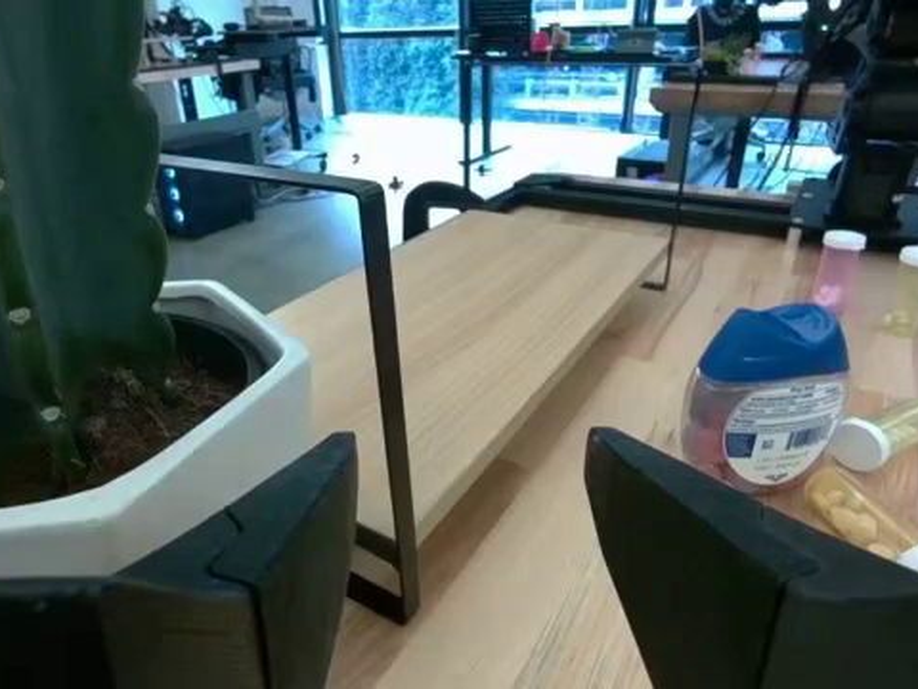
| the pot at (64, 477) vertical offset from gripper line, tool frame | down by 2.6 centimetres |
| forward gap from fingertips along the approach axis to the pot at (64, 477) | 3.6 centimetres |
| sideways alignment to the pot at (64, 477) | left by 9.7 centimetres |
